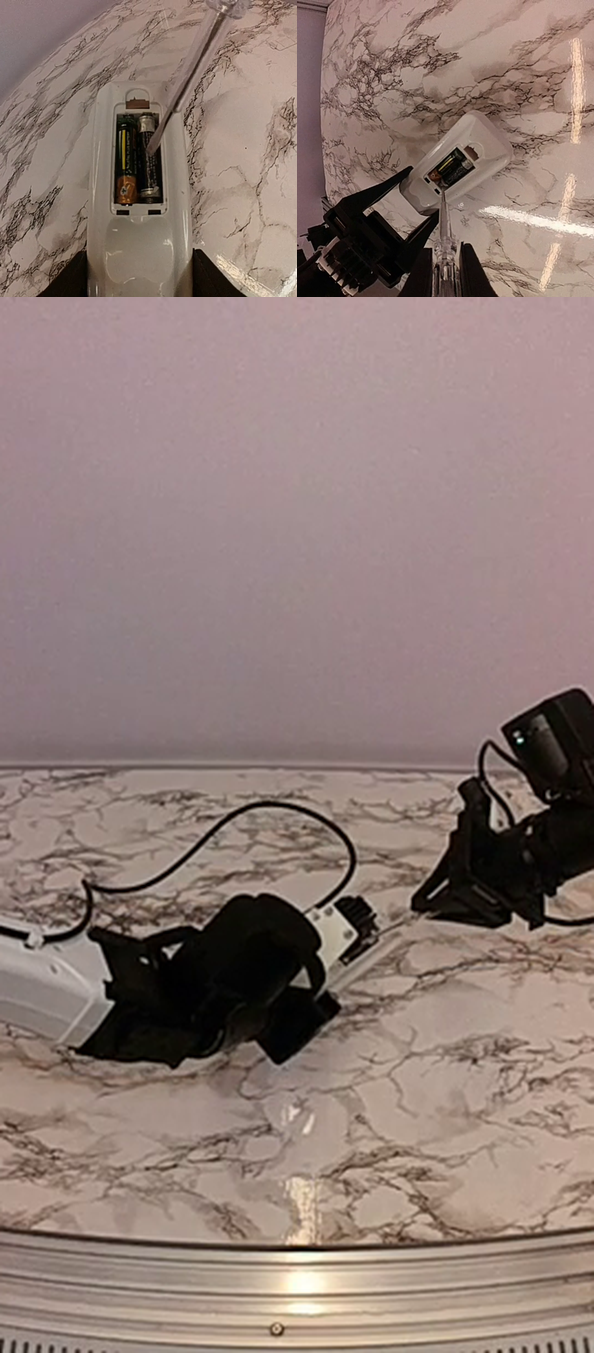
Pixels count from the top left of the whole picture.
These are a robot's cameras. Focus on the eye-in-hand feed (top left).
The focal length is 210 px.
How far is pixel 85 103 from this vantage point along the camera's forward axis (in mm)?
300

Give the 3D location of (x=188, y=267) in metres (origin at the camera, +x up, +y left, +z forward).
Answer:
(-0.051, -0.018, 0.080)

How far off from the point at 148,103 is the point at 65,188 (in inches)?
6.99

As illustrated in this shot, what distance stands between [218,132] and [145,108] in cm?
13.5

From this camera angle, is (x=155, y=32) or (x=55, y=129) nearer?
(x=55, y=129)

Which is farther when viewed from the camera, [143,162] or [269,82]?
[269,82]

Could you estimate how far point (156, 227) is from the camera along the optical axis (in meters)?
0.083

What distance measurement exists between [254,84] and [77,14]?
0.476 m

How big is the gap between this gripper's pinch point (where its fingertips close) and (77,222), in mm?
143

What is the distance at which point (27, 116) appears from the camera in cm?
33.4

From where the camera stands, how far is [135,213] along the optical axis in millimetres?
86

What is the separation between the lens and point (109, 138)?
0.100 metres

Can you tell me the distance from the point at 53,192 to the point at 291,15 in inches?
20.50

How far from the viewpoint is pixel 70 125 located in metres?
0.287

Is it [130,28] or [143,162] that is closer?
[143,162]

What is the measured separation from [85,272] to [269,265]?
6.14 inches

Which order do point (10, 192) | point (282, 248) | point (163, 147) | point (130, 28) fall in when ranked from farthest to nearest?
point (130, 28) → point (10, 192) → point (282, 248) → point (163, 147)

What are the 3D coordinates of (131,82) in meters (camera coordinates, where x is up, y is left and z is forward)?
(0.038, 0.010, 0.116)

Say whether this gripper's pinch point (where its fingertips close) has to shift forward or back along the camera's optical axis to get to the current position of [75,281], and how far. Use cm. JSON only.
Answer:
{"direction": "back", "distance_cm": 2.4}

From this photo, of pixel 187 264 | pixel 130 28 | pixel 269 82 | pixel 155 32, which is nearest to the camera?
pixel 187 264

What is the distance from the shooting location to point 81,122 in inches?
11.09

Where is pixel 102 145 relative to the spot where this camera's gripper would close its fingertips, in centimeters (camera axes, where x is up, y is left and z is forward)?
(5.7, 1.8, 0.7)

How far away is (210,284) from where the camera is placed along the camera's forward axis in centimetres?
6.4

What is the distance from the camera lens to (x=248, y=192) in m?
0.180

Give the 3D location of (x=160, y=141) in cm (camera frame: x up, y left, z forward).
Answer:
(0.3, -0.6, 10.1)

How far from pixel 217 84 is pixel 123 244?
23.2 cm

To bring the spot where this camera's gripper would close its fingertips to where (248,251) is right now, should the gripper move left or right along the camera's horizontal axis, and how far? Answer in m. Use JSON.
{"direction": "right", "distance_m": 0.093}
